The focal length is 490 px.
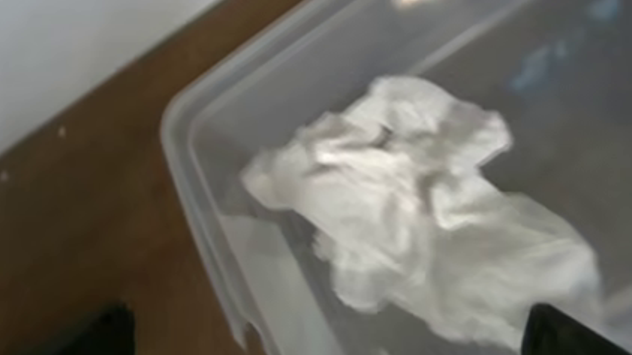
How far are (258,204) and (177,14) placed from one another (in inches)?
7.70

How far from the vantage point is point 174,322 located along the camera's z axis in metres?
0.317

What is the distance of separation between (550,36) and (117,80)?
0.315 m

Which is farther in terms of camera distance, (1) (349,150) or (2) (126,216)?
(2) (126,216)

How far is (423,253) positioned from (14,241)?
12.46 inches

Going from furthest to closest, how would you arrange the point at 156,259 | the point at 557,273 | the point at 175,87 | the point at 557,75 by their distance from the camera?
the point at 175,87, the point at 156,259, the point at 557,75, the point at 557,273

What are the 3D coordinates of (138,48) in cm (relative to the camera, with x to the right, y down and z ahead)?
(-14.1, -10.3, 38.4)

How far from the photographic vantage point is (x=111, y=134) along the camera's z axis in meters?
0.374

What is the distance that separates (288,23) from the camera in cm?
21.2

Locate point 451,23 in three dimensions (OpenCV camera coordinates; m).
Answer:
(0.081, -0.092, 0.282)

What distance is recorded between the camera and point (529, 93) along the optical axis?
0.881 ft

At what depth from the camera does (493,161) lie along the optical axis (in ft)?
0.875

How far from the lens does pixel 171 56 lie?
377mm

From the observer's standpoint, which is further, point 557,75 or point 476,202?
point 557,75

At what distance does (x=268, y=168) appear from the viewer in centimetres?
25.5

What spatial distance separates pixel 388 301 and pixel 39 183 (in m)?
0.290

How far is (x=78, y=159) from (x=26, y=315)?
11.7 cm

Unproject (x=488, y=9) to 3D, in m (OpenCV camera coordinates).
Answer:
(0.104, -0.101, 0.283)

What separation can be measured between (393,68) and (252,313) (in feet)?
0.542

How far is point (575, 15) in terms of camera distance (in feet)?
0.885

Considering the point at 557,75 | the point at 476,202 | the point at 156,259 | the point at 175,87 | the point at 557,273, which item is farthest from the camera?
the point at 175,87

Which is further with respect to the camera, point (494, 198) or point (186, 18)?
point (186, 18)

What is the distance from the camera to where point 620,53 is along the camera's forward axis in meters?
0.258
